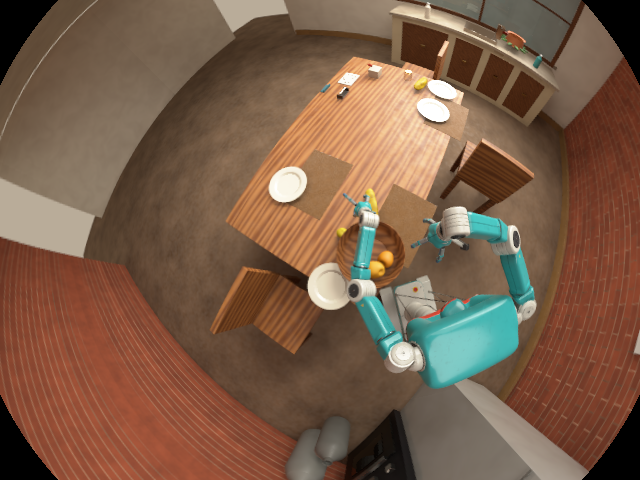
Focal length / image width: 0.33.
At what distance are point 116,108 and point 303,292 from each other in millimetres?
5169

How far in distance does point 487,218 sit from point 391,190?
779 mm

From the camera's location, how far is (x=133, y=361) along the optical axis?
51.65 inches

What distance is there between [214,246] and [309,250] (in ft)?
4.965

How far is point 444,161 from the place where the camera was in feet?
6.279

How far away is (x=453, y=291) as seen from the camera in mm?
1662

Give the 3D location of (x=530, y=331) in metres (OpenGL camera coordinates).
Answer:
(2.263, -0.984, -1.346)

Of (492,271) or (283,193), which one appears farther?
(492,271)

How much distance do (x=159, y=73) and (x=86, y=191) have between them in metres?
3.025

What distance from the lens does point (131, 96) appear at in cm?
249.3

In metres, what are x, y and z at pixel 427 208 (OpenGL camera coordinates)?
(0.633, 0.186, -1.145)

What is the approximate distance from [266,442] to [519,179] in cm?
308.1

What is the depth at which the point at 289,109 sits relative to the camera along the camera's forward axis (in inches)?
96.33

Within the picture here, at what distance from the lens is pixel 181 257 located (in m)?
2.314

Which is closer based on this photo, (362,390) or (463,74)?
(362,390)

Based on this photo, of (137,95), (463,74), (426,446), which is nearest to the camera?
(426,446)

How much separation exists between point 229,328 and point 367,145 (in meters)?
1.472

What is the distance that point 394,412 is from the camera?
57.50 inches

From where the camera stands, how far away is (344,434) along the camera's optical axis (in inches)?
52.42

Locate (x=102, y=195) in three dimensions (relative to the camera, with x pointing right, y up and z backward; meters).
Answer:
(-4.933, 1.009, -2.981)

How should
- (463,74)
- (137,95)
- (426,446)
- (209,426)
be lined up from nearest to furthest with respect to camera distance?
1. (426,446)
2. (209,426)
3. (463,74)
4. (137,95)

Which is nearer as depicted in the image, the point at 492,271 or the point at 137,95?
the point at 492,271

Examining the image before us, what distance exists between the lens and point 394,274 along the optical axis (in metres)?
1.051
